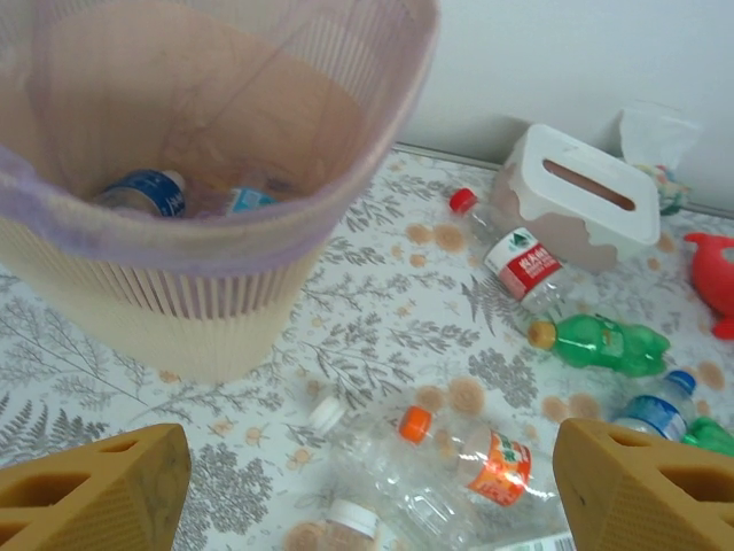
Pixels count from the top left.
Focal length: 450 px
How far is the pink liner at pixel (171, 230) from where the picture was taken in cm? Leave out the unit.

14.3

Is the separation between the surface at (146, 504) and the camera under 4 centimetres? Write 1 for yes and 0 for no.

0

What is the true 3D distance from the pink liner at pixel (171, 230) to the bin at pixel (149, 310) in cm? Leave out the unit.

10.0

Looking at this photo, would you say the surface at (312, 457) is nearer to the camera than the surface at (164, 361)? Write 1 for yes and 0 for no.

0

